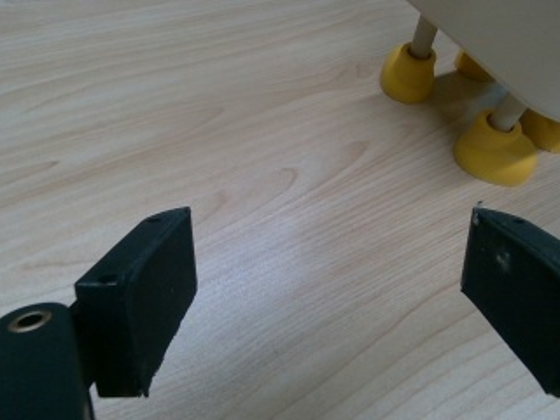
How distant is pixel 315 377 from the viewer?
0.515 feet

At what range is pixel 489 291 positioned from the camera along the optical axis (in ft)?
0.28

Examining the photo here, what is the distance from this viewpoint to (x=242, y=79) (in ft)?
0.84

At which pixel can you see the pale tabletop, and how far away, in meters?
[139, 112], 0.235 meters

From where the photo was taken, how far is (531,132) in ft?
0.76

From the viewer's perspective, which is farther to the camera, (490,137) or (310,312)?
(490,137)

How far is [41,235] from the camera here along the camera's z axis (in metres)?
0.19

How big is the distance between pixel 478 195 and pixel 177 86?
7.76 inches

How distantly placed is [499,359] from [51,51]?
32.1cm

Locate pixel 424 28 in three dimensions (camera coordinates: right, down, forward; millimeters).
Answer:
(85, -107, 219)

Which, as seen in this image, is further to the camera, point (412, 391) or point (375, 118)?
point (375, 118)

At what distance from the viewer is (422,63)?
23.4cm

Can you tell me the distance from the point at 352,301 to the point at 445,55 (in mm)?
213

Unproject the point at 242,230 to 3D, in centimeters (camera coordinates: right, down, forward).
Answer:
(-1.9, 1.0, 19.4)

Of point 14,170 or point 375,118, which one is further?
point 375,118

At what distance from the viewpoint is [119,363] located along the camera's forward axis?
2.79 inches

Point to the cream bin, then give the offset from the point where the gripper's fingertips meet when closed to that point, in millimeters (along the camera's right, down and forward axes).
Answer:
(552, 53), offset (85, -64, 20)

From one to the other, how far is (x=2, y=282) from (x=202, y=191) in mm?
98

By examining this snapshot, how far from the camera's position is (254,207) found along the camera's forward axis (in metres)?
0.20
